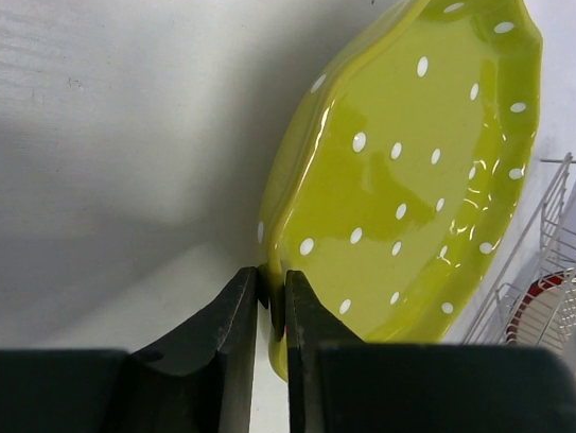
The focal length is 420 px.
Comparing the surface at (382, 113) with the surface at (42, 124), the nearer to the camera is the surface at (42, 124).
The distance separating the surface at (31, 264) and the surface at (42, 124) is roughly 40 mm.
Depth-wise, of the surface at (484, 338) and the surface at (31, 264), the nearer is the surface at (31, 264).
